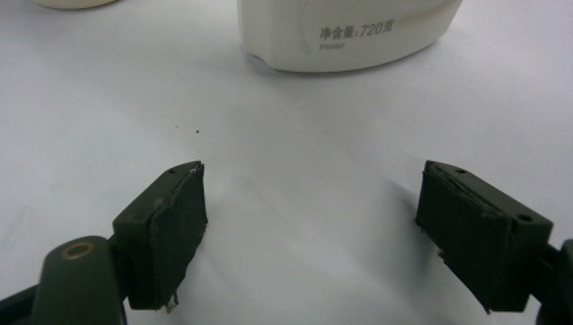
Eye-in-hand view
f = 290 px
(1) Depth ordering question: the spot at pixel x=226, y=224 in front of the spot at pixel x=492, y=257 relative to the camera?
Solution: no
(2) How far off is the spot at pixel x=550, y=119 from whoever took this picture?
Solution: around 122 millimeters
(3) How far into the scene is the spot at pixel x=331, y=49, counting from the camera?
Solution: around 119 millimeters
